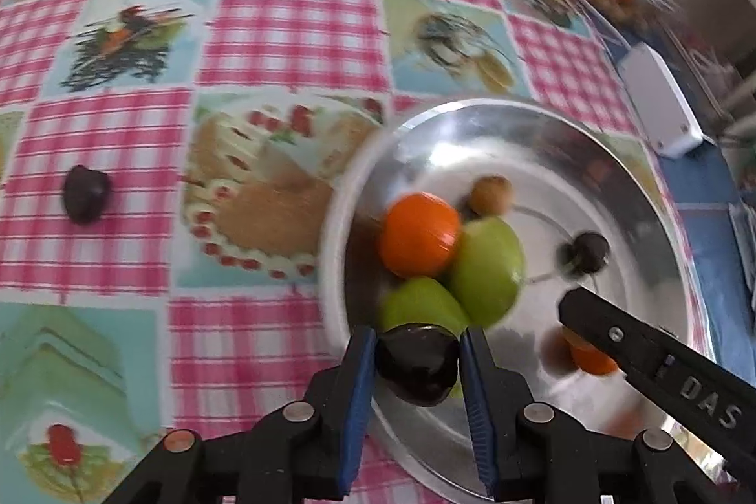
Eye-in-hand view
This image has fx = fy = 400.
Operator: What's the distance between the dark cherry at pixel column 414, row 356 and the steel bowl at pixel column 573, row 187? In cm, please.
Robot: They're about 19.4 centimetres apart.
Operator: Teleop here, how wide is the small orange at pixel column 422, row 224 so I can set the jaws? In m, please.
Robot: It's about 0.034 metres across.
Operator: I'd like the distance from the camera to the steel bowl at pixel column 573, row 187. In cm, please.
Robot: 25.6 centimetres from the camera.
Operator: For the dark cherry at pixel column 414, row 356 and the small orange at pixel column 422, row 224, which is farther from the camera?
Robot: I'd go with the small orange.
